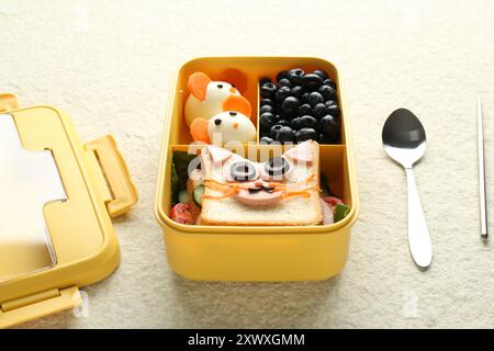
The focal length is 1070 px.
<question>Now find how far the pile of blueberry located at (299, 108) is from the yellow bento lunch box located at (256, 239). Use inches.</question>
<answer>7.0 in</answer>
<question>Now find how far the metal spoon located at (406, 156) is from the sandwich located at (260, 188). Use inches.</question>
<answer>7.0 in</answer>
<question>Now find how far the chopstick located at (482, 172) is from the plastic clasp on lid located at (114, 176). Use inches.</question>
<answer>12.7 in</answer>
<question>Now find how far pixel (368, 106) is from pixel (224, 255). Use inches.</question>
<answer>11.1 in</answer>
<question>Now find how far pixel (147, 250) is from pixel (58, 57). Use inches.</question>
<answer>12.2 in</answer>
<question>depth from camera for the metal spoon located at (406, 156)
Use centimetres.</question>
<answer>95.9 cm</answer>
